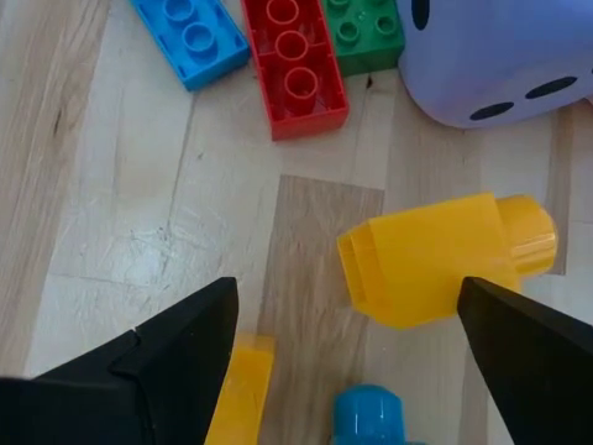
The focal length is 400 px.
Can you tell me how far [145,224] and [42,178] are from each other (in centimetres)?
4.5

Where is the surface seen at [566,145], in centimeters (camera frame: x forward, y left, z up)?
(16.6, -11.7, 3.3)

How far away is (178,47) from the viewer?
0.528 feet

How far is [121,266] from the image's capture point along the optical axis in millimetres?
161

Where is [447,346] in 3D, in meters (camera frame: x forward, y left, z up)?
(0.158, -0.061, -0.050)

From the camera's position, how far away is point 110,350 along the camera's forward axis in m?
0.066

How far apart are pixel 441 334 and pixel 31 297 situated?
16.2 centimetres

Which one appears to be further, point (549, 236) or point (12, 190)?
point (12, 190)

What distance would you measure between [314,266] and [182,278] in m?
0.052

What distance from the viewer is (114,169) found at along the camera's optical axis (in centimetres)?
16.4

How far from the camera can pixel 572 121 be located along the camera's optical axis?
16.7 cm

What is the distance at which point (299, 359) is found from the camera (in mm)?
157

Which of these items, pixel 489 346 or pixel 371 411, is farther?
pixel 371 411

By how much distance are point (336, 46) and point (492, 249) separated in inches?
3.67

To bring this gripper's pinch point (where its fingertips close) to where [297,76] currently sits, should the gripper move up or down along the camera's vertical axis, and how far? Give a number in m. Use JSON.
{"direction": "up", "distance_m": 0.074}

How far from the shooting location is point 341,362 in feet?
0.515

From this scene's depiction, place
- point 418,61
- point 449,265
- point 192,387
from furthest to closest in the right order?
point 418,61 → point 449,265 → point 192,387

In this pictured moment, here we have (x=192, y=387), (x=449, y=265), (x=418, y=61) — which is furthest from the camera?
(x=418, y=61)

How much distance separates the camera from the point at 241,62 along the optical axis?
166 millimetres

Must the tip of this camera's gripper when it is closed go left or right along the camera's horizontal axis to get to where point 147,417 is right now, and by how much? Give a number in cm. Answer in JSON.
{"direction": "left", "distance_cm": 3.9}

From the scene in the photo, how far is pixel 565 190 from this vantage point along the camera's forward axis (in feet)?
0.538

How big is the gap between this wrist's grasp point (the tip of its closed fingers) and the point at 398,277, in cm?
1.3

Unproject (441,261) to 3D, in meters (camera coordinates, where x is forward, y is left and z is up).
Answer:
(0.109, -0.040, -0.011)

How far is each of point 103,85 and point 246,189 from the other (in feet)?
0.239

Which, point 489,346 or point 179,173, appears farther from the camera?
point 179,173

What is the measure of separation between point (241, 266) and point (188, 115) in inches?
2.58

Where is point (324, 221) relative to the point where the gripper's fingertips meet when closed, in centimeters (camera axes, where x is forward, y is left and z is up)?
(5.4, 0.5, 2.0)
